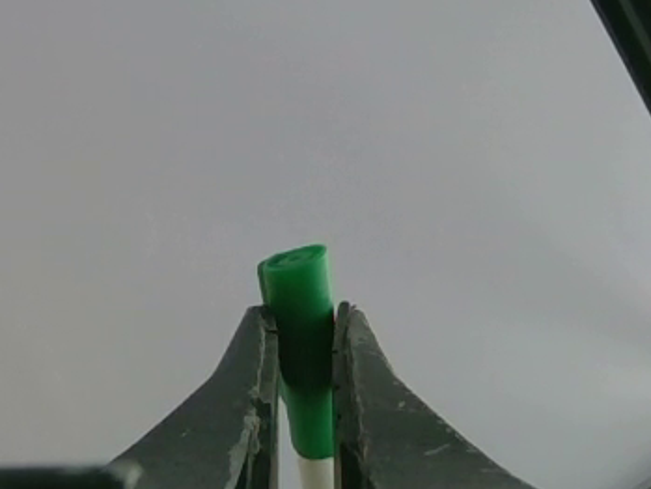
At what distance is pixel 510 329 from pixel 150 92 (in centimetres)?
43.7

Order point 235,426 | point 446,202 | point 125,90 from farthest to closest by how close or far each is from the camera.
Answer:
point 446,202 > point 125,90 > point 235,426

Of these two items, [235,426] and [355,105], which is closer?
[235,426]

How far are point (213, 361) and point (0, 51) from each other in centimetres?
35.4

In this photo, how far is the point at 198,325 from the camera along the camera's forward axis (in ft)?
2.564

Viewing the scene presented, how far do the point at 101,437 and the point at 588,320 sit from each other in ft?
1.683

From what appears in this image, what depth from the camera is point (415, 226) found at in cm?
82.2

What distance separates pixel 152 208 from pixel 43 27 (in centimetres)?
19.7

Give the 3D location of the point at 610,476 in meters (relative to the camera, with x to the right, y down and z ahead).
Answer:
(0.306, 0.249, 0.878)

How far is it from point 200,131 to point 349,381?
68.7 centimetres

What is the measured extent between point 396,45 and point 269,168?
180 millimetres

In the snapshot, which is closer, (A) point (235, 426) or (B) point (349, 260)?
(A) point (235, 426)

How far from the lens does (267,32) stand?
2.574ft

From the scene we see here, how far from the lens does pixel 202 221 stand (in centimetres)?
77.8

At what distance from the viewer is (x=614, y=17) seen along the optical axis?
9.236 ft

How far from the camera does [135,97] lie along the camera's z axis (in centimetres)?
76.1

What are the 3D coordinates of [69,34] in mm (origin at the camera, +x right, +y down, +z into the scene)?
(-241, -198, 747)

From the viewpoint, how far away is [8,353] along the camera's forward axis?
2.448ft

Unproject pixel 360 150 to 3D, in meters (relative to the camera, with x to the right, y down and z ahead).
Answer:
(0.035, -0.095, 0.808)

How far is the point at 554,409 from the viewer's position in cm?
86.2

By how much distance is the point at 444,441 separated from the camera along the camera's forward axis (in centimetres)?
8.9

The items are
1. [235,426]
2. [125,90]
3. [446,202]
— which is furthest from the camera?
[446,202]

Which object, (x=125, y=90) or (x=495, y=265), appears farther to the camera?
(x=495, y=265)
